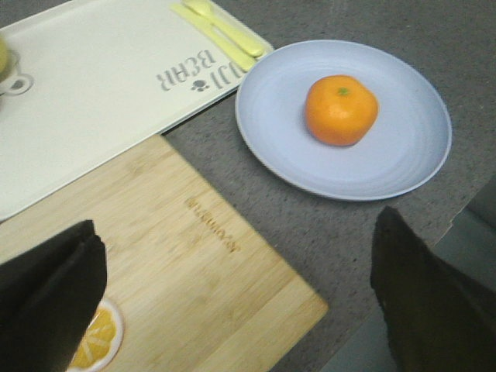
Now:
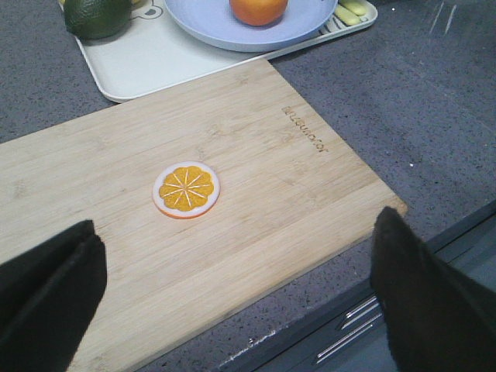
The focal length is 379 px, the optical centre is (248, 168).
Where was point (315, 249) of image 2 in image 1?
out of view
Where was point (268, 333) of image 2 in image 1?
out of view
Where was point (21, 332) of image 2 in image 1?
on the gripper
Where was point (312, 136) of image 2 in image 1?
[221, 233]
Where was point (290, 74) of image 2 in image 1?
[190, 145]
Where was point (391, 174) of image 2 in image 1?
[309, 260]
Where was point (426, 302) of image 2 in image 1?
on the gripper
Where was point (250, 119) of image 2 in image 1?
[150, 222]
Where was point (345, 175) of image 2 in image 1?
[261, 276]
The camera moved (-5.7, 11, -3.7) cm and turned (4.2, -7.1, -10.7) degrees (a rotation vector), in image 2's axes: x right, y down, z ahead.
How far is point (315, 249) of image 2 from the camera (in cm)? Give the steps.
Same point in image 1: out of view, so can't triangulate
Estimated depth ≈ 29.9 cm
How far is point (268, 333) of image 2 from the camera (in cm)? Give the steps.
Same point in image 1: out of view, so can't triangulate
Estimated depth ≈ 26.6 cm
